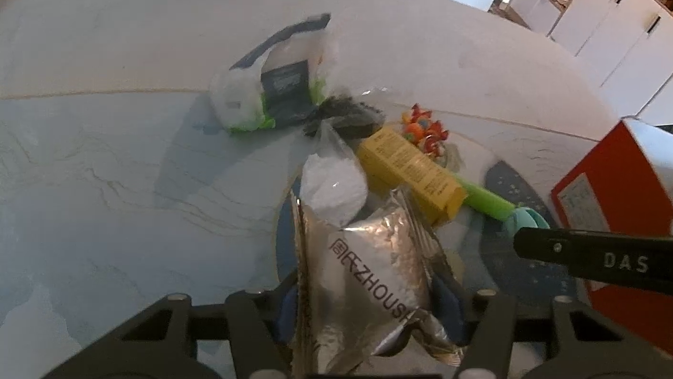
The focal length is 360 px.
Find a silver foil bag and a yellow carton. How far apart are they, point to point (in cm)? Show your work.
Silver foil bag: pixel (364, 280), depth ≈ 12.9 cm
Yellow carton: pixel (390, 162), depth ≈ 23.3 cm
Offset across the image ≈ 5.4 cm
Depth offset = 23.3 − 12.9 = 10.4 cm
Distance = √(offset across the image² + depth offset²) = √(5.4² + 10.4²) = 11.7 cm
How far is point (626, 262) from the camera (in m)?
0.105
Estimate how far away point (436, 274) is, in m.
0.134
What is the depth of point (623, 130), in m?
0.234
